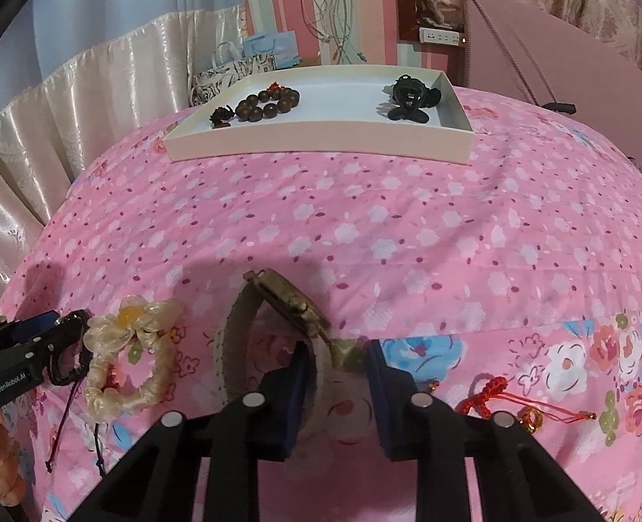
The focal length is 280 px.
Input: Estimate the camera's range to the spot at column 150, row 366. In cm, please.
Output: 13.3 cm.
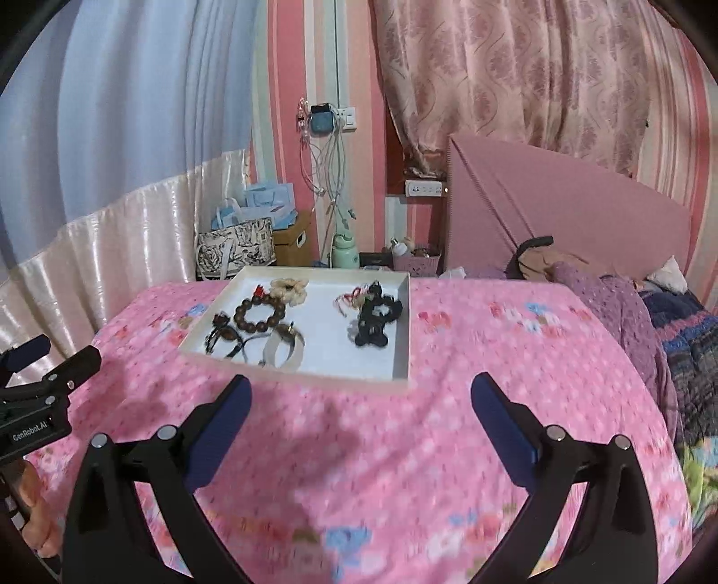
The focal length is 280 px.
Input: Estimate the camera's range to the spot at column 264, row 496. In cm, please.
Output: 21.1 cm.
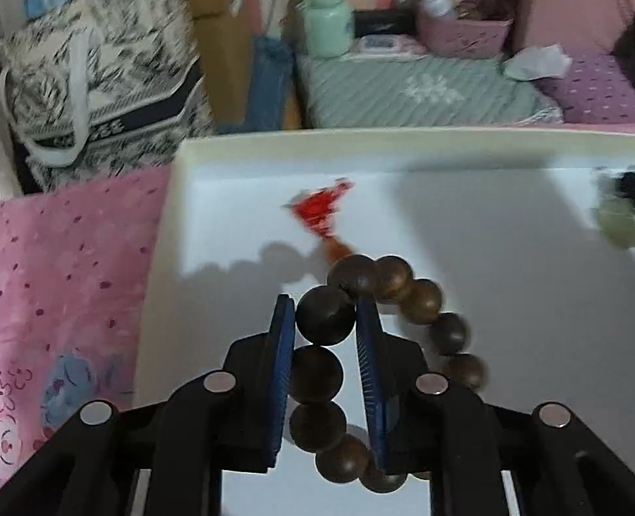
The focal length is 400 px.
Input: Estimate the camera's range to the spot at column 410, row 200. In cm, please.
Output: 21.3 cm.
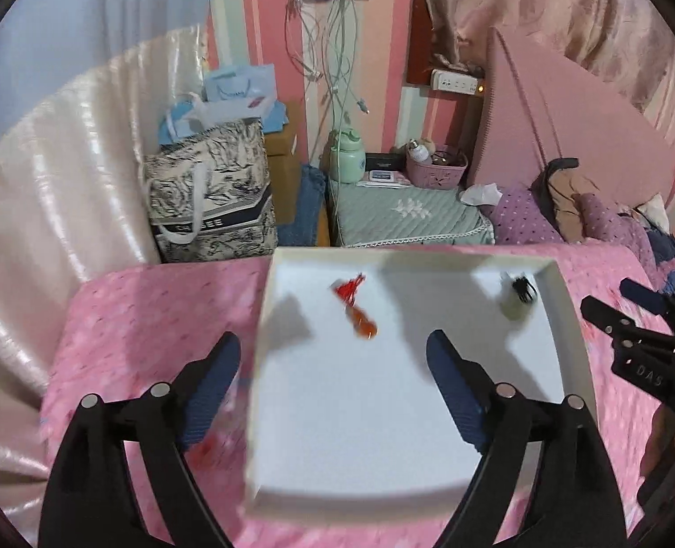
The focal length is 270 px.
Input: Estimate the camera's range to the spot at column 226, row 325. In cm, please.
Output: 23.6 cm.
